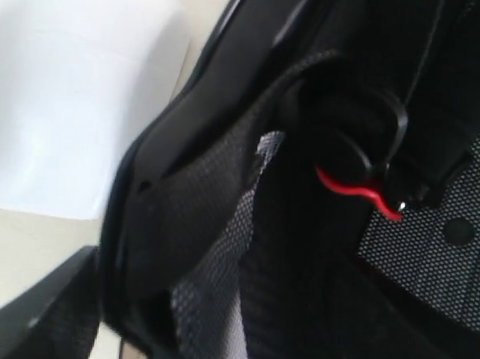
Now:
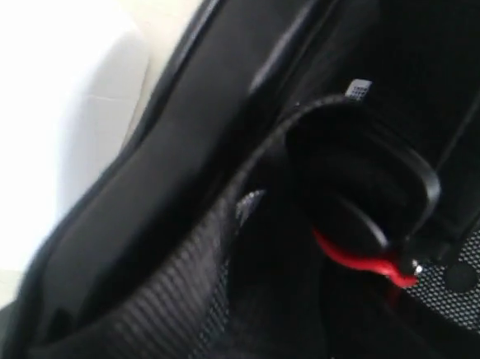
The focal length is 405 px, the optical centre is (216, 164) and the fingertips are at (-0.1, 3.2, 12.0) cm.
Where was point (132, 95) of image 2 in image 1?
[177, 69]
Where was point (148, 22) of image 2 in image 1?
[192, 7]
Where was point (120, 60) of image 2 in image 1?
[171, 36]
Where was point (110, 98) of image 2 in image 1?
[158, 70]
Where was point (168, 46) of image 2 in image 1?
[208, 29]
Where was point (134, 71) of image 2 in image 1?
[179, 47]
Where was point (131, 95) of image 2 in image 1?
[176, 69]
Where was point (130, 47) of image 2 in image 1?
[178, 25]
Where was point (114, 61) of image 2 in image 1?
[166, 36]
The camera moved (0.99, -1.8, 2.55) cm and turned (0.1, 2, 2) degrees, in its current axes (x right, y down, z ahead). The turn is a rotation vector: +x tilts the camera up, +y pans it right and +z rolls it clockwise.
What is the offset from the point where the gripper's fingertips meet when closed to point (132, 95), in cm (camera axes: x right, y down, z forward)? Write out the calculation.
Match in image 1: (177, 69)
Lens distortion: small
Without the rotation = (177, 69) rotated by (-0.1, -2, -2) degrees = (159, 71)
Disparity in x = 159 - 132 = 27 px
Pixels from centre = 159 - 216 = -57 px
Depth = (focal length * move right - pixels from centre * move ahead) / disparity = (405 * 0.99 - (-57) * 2.55) / 27 = (400.95 - (-145.35)) / 27 = 546.3 / 27 = 20.2 cm
Right of the camera = (x - centre x) * depth / focal length = (132 - 216) * 20.2 / 405 = -4.2 cm
Down from the camera = (y - centre y) * depth / focal length = (95 - 164) * 20.2 / 405 = -3.4 cm
Offset = (right, down, depth) - fingertips = (-4.2, -3.4, 20.2) - (-0.1, 3.2, 12.0) = (-4.1, -6.6, 8.2) cm
Would closing now pinch that exact spot? no
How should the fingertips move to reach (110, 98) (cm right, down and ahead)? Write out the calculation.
Match in image 1: (158, 70)
Lens distortion: small
Without the rotation = (158, 70) rotated by (-0.1, -2, -2) degrees = (140, 73)
Disparity in x = 140 - 110 = 30 px
Pixels from centre = 140 - 216 = -76 px
Depth = (focal length * move right - pixels from centre * move ahead) / disparity = (405 * 0.99 - (-76) * 2.55) / 30 = (400.95 - (-193.8)) / 30 = 594.75 / 30 = 19.8 cm
Right of the camera = (x - centre x) * depth / focal length = (110 - 216) * 19.8 / 405 = -5.2 cm
Down from the camera = (y - centre y) * depth / focal length = (98 - 164) * 19.8 / 405 = -3.2 cm
Offset = (right, down, depth) - fingertips = (-5.2, -3.2, 19.8) - (-0.1, 3.2, 12.0) = (-5.1, -6.4, 7.8) cm
Would closing now pinch that exact spot? no
